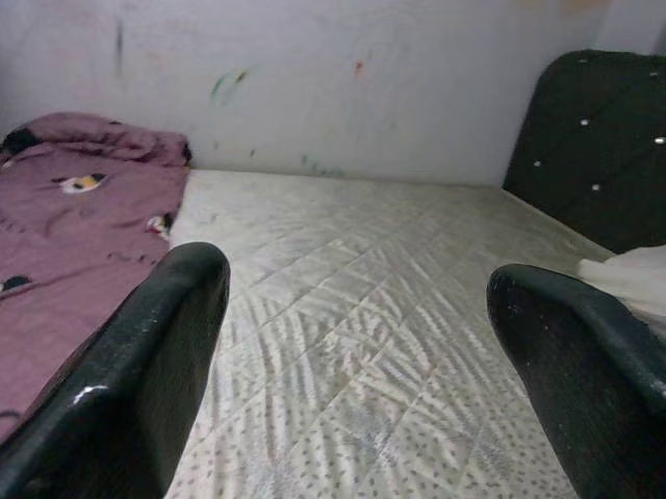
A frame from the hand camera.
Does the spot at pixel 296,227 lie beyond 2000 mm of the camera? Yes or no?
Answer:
no
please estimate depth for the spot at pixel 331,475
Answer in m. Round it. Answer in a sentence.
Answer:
The spot at pixel 331,475 is at a depth of 0.49 m.
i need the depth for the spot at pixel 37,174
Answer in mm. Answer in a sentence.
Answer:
The camera is separated from the spot at pixel 37,174 by 1065 mm.
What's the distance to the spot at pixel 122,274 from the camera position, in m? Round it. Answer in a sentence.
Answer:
The estimated depth of the spot at pixel 122,274 from the camera is 0.76 m.
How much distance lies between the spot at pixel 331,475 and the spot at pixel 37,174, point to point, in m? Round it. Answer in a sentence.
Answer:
distance from the spot at pixel 331,475 to the spot at pixel 37,174 is roughly 1.04 m
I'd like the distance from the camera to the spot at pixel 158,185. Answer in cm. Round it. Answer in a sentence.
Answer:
From the viewpoint of this photo, the spot at pixel 158,185 is 112 cm away.
